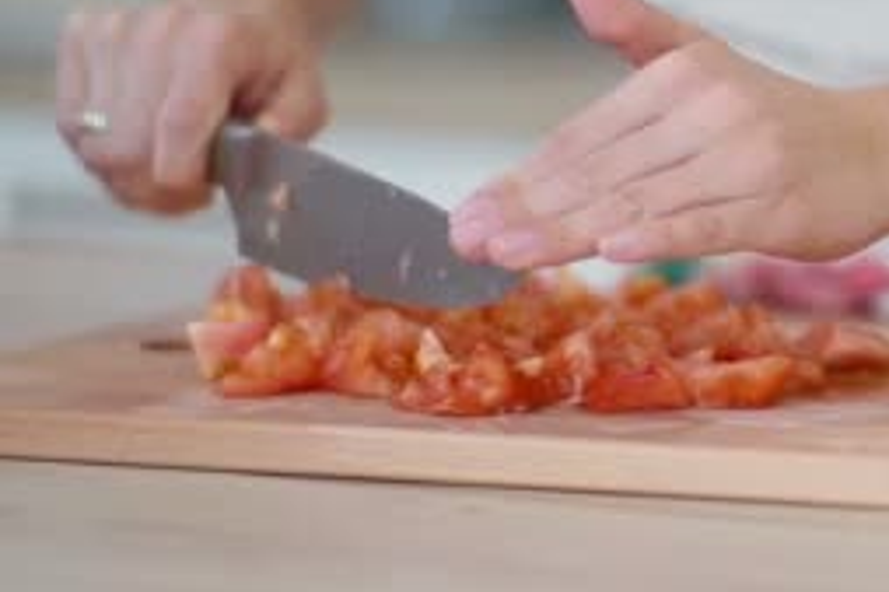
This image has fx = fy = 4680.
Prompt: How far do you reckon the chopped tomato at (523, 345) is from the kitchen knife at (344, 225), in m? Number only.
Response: 0.13

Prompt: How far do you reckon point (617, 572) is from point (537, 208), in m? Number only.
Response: 0.20

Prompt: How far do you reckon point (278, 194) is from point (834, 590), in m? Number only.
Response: 0.48

